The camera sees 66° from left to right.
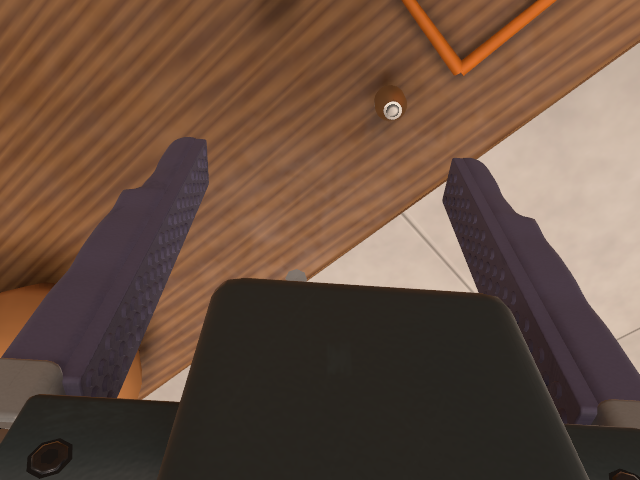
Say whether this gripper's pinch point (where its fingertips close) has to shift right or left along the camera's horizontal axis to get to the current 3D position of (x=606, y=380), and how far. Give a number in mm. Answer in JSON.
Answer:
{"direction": "right", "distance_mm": 46}

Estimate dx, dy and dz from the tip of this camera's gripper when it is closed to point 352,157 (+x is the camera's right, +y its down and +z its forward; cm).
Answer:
(3.9, -8.3, 46.8)

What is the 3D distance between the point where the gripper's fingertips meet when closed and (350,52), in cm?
44.8

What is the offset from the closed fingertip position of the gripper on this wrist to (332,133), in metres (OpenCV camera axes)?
(0.013, -0.110, 0.453)

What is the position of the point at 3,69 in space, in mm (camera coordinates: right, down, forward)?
(-380, -205, 592)

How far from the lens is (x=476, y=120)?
1.987 ft

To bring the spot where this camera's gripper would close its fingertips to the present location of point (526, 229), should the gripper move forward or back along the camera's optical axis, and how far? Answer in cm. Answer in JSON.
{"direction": "back", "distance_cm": 4.1}

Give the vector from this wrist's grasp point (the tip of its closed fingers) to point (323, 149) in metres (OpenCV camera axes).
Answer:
(0.002, -0.092, 0.464)

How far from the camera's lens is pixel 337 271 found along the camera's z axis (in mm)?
1753

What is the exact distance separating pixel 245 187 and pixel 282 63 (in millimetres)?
169

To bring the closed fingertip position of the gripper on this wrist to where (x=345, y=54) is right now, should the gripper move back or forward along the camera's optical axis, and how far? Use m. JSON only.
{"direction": "forward", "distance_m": 0.404}

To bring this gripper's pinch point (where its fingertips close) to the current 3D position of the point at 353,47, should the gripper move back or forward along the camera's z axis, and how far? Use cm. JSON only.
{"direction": "forward", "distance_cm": 40.0}

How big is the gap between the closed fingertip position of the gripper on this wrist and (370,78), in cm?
45.3

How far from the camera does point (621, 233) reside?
64.52 inches

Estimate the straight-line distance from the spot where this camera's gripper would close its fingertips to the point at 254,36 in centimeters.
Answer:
45.6

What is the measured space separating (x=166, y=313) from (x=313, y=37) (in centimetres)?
47.0

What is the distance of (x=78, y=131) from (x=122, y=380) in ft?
2.029

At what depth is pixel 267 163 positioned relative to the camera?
2.110 ft

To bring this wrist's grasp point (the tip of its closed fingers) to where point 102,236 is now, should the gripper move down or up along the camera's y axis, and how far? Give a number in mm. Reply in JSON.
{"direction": "down", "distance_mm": 23}

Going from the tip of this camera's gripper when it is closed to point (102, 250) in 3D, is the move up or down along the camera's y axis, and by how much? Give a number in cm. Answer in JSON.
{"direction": "down", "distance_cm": 2.6}
